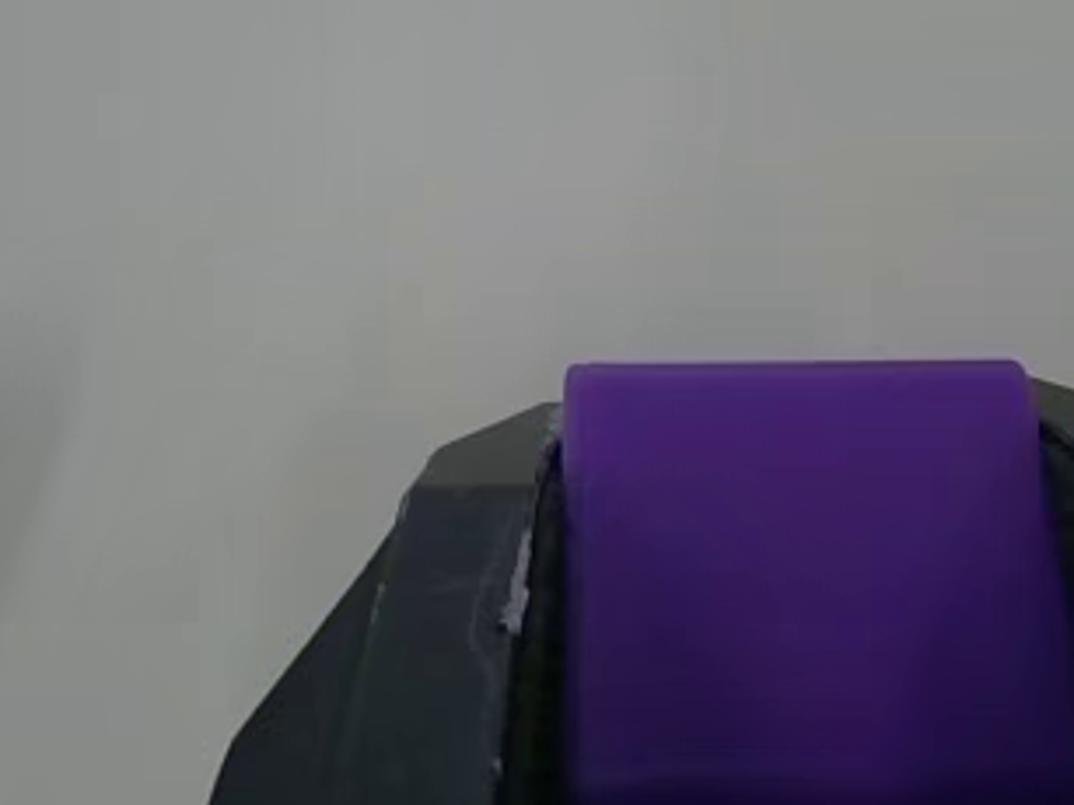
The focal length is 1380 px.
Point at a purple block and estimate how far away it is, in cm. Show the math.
Position in the image: (809, 628)
Opposite edges: (567, 649), (1067, 639)
Size in the image = √((1067 - 567)² + (649 - 639)²) = 500 px
Real size ≈ 2.7 cm
Distance = focal length × real size / size in the image = 1380 × 2.7 / 500 = 7.5 cm
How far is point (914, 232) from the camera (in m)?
0.136
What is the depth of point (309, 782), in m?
0.061
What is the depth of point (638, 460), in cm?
8.0
